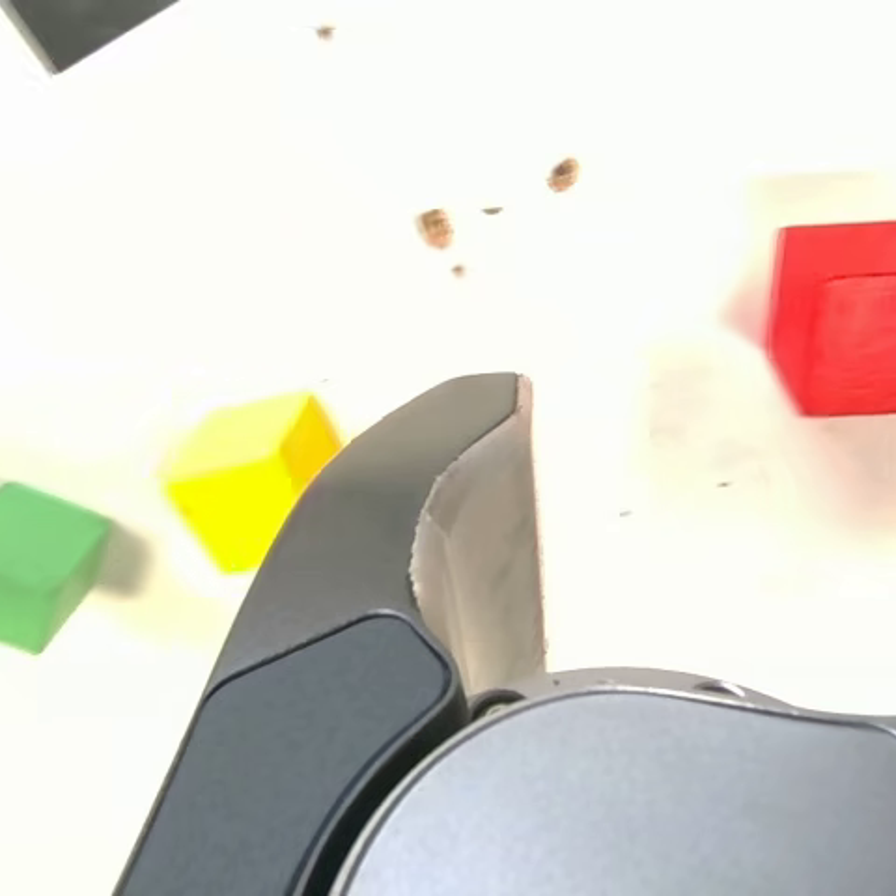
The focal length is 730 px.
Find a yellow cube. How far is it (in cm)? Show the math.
Pixel: (249, 475)
Endpoints: (195, 537), (297, 392)
Span in pixels = sqrt((297 - 195)^2 + (537 - 392)^2) = 177 px
Actual span ≈ 5.6 cm
Depth = focal length * actual span / span in pixels = 730 * 5.6 / 177 = 23.1 cm
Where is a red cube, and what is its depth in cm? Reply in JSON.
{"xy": [870, 316], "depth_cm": 17.2}
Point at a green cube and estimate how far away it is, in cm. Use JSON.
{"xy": [17, 564], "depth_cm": 24.9}
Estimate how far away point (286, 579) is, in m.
0.078
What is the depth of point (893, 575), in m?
0.277
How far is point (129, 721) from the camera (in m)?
0.354
